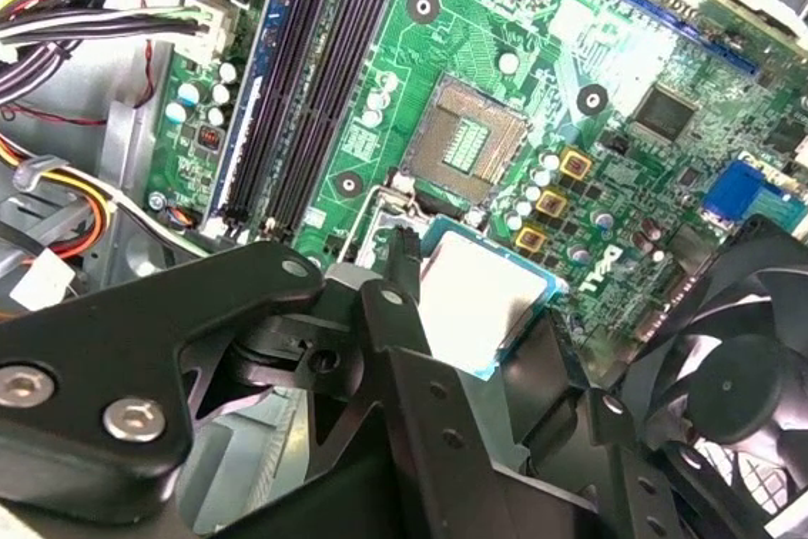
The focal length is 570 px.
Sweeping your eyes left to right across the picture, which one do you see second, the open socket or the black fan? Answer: the black fan
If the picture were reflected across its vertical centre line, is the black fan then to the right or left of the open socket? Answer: left
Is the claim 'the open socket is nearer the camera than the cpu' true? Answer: no
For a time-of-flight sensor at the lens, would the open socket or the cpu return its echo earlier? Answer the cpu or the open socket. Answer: the cpu
